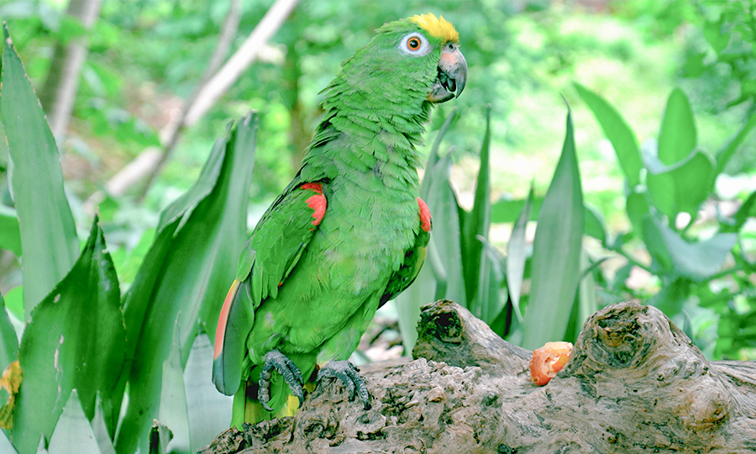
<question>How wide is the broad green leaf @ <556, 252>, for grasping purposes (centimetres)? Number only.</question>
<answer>4.0</answer>
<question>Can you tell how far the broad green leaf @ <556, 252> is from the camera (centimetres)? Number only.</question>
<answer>57.4</answer>
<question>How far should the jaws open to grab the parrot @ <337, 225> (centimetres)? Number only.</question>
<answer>10.7</answer>
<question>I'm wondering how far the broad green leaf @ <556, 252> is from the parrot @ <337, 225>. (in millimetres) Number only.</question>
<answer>240</answer>
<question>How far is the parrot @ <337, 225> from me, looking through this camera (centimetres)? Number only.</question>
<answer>42.3</answer>
